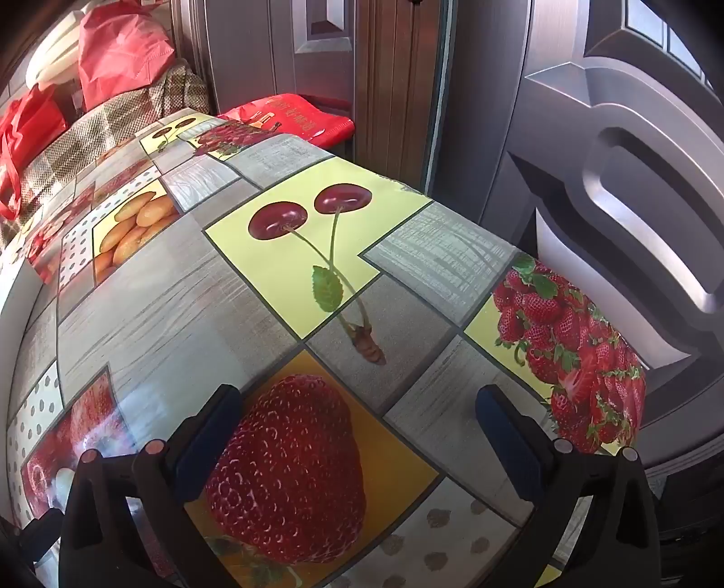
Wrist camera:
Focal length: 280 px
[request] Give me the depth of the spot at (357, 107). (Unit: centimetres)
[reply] 30.2cm
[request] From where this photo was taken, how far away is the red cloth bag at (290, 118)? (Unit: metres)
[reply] 0.512m
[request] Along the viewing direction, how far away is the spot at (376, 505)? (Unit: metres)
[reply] 0.085m
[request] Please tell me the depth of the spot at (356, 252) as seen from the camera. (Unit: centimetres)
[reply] 15.1cm
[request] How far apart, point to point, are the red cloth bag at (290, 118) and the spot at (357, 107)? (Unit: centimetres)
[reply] 30.5cm
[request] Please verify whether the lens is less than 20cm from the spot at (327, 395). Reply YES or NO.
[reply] YES
